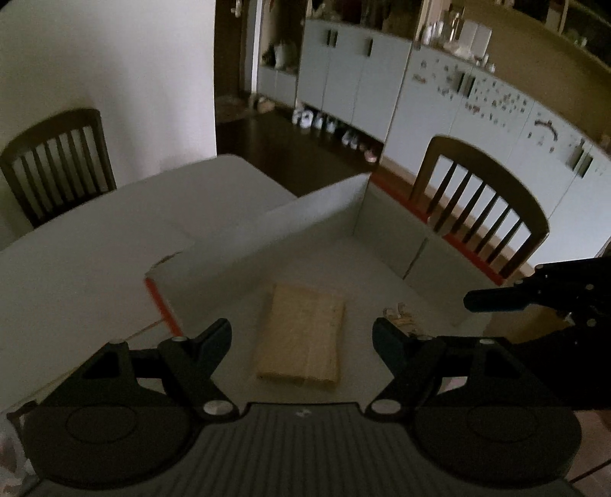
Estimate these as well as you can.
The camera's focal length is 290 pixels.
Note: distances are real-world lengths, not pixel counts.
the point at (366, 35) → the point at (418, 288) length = 6.4 feet.
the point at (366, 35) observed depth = 4.9 feet.
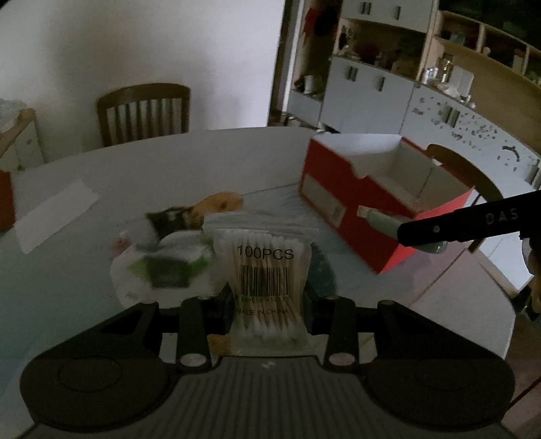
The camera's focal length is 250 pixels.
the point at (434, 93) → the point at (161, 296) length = 7.0 feet.
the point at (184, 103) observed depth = 3.4 feet.
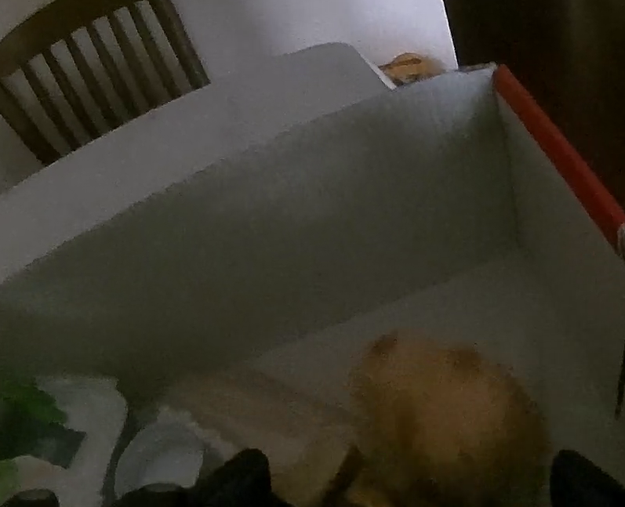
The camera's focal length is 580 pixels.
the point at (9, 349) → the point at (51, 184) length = 1.0 feet.
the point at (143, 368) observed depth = 0.9 feet.
